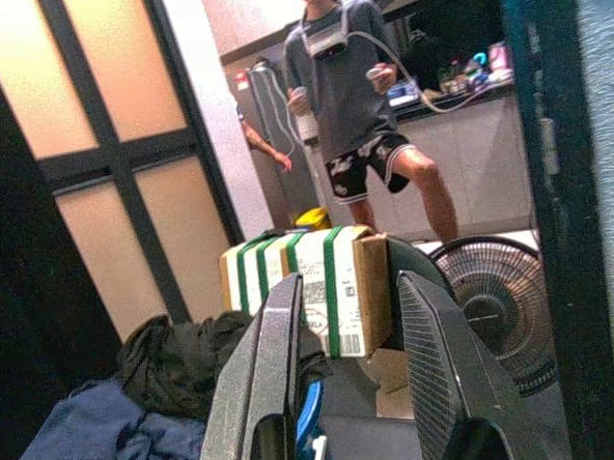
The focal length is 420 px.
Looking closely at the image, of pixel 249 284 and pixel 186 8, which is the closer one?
pixel 249 284

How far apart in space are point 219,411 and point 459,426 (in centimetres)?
4.2

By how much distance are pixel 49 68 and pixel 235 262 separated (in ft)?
2.44

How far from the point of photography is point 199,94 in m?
1.42

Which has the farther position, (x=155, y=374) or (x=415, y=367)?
(x=155, y=374)

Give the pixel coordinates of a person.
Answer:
(355, 99)

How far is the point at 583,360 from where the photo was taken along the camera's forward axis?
329 mm

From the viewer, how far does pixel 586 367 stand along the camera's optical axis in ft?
1.08

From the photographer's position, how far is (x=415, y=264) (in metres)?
0.68

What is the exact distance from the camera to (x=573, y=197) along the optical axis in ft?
0.94

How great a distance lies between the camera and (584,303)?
1.005 ft

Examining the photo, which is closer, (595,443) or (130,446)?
(595,443)

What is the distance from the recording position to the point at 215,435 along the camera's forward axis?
74 mm

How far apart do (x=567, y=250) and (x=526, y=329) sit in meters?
0.61

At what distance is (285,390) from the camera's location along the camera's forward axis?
6.8cm

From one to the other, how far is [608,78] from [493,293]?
0.68m

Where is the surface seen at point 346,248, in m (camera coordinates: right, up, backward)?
(0.058, -0.027, -0.615)

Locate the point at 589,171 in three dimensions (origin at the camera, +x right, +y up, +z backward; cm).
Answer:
(18.7, 3.9, -27.6)
